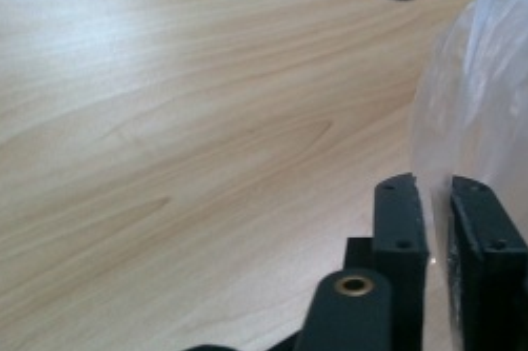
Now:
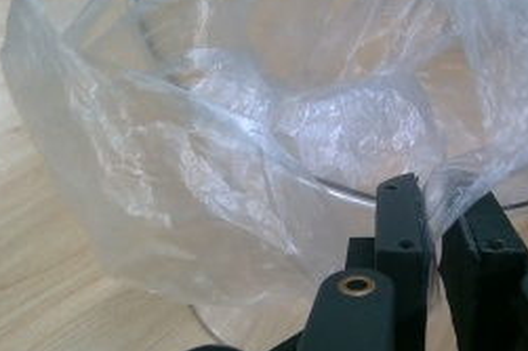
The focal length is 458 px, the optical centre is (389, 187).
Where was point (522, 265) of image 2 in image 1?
on the gripper
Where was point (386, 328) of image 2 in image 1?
on the gripper
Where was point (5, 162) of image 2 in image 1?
[236, 167]
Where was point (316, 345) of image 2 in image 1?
on the gripper
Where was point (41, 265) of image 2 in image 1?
[262, 300]
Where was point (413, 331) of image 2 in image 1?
on the gripper
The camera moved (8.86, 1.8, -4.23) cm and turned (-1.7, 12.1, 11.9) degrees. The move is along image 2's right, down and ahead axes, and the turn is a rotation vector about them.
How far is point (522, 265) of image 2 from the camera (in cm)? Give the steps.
Same point in image 1: it moves with the camera, so can't triangulate
Depth by eye ≈ 7.7 cm
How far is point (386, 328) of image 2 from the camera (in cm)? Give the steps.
Same point in image 1: it moves with the camera, so can't triangulate
Depth by eye ≈ 6.1 cm
